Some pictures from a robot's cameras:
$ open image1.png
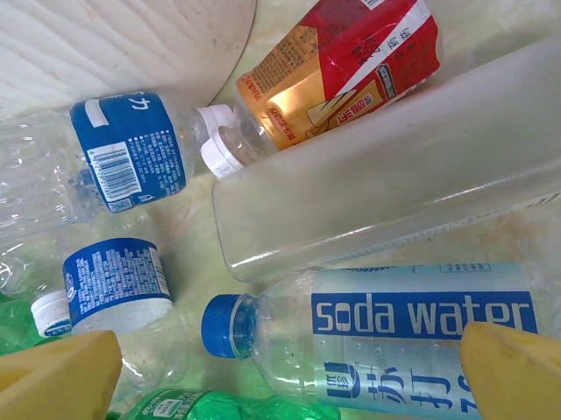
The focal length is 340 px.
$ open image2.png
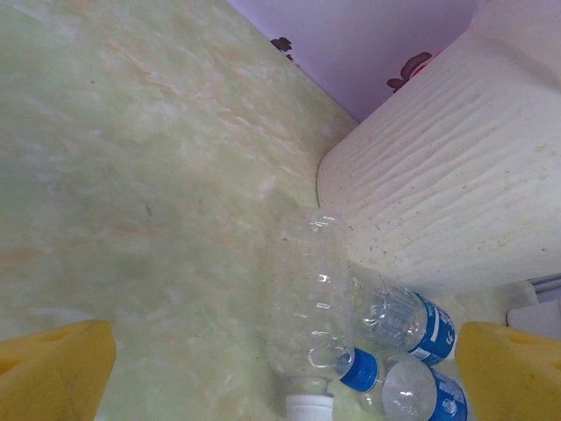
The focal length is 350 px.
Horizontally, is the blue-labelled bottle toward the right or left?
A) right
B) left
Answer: A
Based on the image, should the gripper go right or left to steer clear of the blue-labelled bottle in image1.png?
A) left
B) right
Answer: B
